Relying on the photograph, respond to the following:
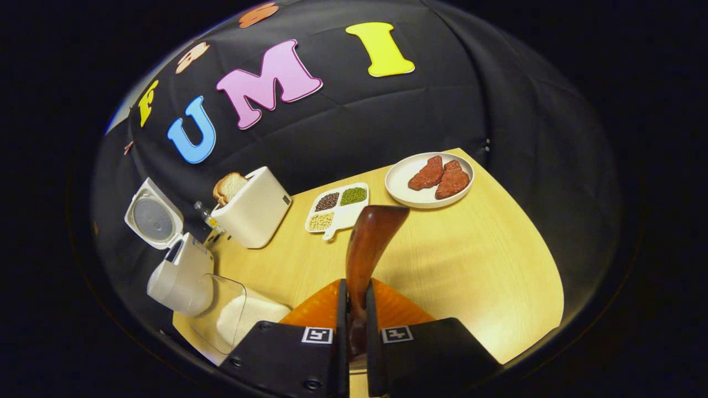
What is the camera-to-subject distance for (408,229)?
0.298m

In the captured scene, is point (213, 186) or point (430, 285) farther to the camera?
point (213, 186)

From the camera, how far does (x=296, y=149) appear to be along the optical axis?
0.588 m

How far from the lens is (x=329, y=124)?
0.538m

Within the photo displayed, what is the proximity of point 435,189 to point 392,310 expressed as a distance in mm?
315

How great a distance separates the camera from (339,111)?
51.0 cm

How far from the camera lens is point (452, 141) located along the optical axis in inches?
23.29

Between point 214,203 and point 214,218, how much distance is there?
1.638 feet

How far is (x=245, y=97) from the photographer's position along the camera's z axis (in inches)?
16.83

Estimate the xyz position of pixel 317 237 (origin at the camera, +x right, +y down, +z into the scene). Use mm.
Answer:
(-82, 87, 377)

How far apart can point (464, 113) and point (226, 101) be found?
91.7 cm

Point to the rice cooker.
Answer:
(180, 273)

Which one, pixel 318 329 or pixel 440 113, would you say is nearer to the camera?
pixel 318 329

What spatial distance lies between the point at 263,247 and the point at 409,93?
0.710m

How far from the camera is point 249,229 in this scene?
0.391 meters

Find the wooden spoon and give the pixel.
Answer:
(369,243)

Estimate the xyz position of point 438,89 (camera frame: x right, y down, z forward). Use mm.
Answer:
(299, -458, 453)

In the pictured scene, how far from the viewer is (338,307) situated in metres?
0.094

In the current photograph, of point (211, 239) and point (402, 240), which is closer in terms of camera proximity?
point (402, 240)

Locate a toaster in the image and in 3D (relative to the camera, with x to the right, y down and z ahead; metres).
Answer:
[254, 207], at (-0.260, 0.014, 0.408)
